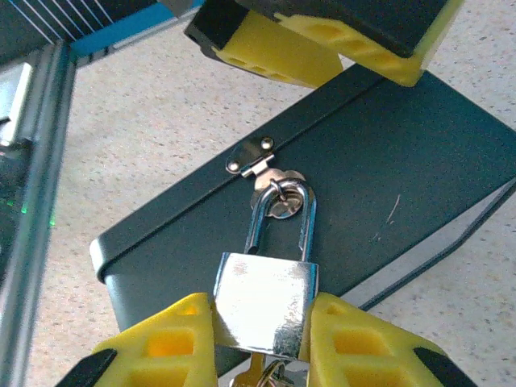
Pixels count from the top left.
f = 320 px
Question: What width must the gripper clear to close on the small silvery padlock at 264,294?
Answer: Approximately 0.028 m

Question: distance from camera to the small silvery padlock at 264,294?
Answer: Approximately 0.088 m

